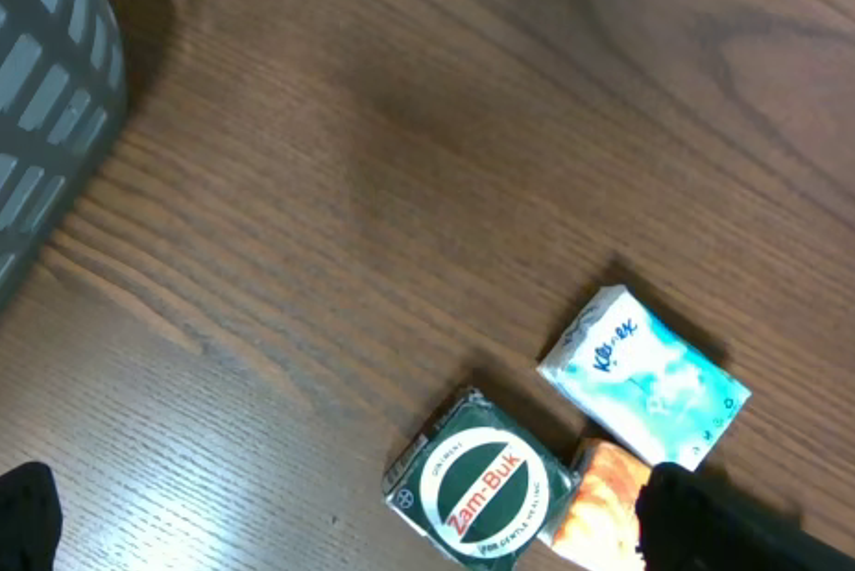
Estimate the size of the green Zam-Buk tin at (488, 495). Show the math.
Real span ~ 6.5 cm
Endpoints: (422, 434), (534, 538)
Span in the image = sqrt((534 - 422)**2 + (538 - 434)**2) = 153 px
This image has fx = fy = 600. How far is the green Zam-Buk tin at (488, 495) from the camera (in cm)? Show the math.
Distance from the camera = focal length * real span / span in the image = 600 * 6.5 / 153 = 25.5 cm
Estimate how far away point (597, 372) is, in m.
0.26
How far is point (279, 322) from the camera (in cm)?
28.6
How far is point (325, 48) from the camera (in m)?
0.29
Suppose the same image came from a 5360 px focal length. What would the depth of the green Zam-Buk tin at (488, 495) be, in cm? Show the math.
Distance from the camera = focal length * real span / span in the image = 5360 * 6.5 / 153 = 227.7 cm
